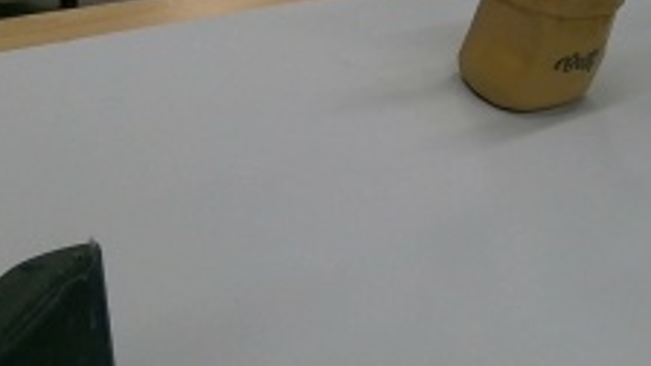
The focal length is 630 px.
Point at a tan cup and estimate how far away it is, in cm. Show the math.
Location: (539, 27)
Edge pixels: (479, 0), (601, 47)
Size in the image = sqrt((601 - 479)^2 + (47 - 0)^2) = 131 px
True size ≈ 7.4 cm
Depth = focal length * true size / size in the image = 630 * 7.4 / 131 = 35.6 cm
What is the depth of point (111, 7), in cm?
48.9
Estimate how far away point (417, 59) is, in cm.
41.9
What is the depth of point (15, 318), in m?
0.070
